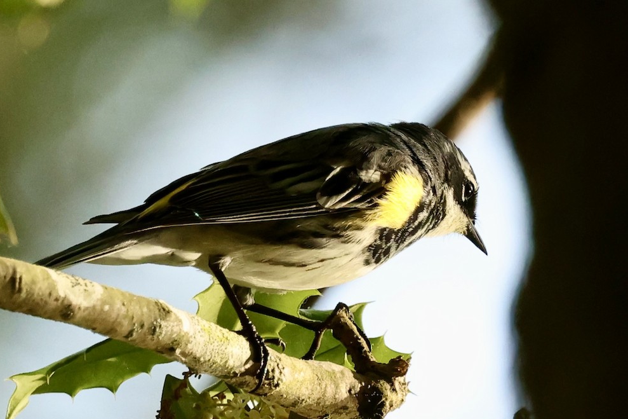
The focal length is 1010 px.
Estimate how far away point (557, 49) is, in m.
0.317
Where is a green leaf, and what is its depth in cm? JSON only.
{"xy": [289, 331], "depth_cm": 27.4}
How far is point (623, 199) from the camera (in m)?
0.279
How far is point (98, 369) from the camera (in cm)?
23.8
